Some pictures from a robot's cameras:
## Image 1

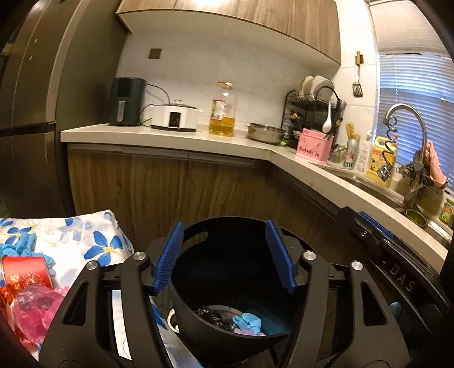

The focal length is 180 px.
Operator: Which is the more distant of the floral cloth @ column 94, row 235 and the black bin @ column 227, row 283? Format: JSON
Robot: {"result": "black bin"}
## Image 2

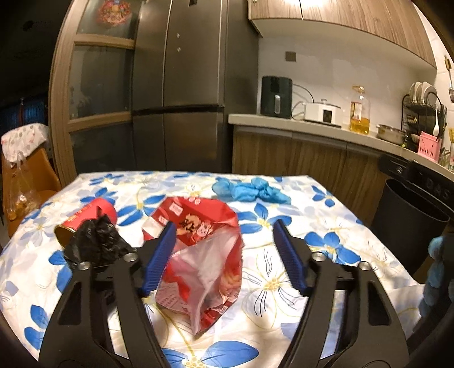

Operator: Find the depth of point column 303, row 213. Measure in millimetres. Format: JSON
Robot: {"result_mm": 312}
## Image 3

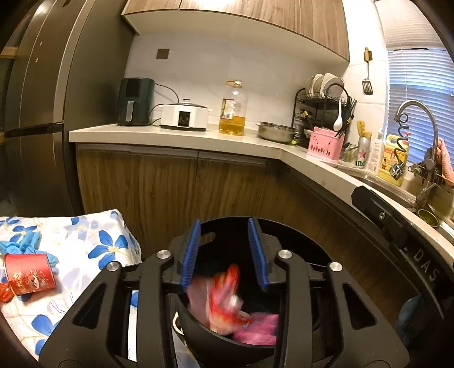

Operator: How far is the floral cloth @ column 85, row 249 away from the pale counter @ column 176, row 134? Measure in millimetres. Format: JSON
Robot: {"result_mm": 520}
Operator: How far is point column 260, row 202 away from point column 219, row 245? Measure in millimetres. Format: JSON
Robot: {"result_mm": 533}
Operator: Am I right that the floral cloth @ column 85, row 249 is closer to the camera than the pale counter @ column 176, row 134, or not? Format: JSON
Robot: {"result": true}
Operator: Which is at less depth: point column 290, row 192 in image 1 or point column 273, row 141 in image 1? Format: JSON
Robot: {"result": "point column 290, row 192 in image 1"}
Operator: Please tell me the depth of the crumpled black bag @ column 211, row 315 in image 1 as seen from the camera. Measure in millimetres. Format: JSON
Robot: {"result_mm": 335}
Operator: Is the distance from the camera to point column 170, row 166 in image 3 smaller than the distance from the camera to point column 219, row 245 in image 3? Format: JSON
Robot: {"result": false}
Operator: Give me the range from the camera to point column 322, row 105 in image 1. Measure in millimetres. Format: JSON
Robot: {"result_mm": 908}
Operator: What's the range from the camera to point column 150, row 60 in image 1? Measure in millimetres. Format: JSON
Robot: {"result_mm": 937}
